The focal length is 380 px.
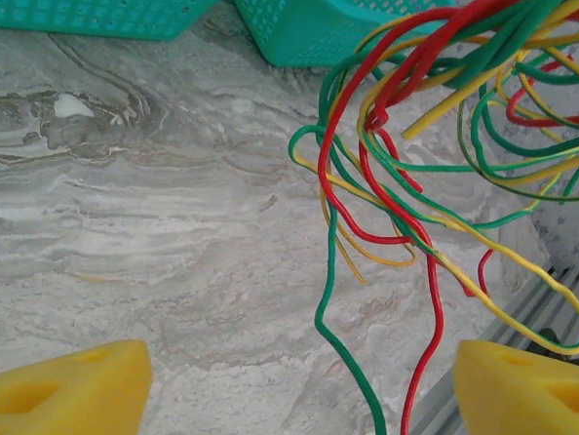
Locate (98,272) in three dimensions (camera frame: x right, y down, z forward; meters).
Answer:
(-0.107, 0.031, 0.215)

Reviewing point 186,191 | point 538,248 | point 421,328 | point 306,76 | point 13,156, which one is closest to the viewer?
point 13,156

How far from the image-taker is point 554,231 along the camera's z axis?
63.0 cm

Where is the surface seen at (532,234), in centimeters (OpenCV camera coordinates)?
(36.9, 2.6, 56.9)

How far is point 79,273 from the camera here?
8.22 inches

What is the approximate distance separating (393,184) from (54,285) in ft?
1.06

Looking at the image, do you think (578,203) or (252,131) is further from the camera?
(578,203)

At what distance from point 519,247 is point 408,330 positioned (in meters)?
0.29

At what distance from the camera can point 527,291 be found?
49.0 cm

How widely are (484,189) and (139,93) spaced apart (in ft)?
1.53

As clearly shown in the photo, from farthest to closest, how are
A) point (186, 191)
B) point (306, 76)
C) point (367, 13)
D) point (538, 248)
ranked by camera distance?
point (538, 248)
point (306, 76)
point (367, 13)
point (186, 191)

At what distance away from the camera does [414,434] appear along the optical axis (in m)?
0.29

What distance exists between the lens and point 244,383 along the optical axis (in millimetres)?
236

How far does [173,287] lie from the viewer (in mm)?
235

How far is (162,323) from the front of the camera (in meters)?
0.22

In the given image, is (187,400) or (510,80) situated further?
(510,80)

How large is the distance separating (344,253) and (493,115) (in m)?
0.51

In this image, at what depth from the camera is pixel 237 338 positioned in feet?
0.80

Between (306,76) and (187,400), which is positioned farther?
(306,76)

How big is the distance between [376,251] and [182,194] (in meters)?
0.18

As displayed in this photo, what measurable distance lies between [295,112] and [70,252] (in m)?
0.23

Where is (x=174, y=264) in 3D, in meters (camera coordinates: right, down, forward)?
(-0.072, 0.030, 0.241)

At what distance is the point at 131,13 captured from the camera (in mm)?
254
